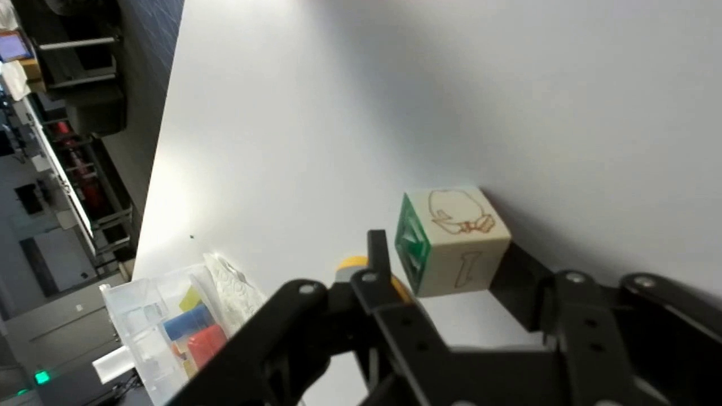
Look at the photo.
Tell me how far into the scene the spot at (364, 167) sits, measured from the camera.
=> 22.2 cm
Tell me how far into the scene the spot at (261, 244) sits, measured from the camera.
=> 37.9 cm
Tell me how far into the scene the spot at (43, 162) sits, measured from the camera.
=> 637.2 cm
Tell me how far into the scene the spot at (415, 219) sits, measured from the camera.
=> 15.2 cm
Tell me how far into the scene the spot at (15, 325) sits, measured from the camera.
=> 640.7 cm
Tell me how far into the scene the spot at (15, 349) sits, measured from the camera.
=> 640.6 cm
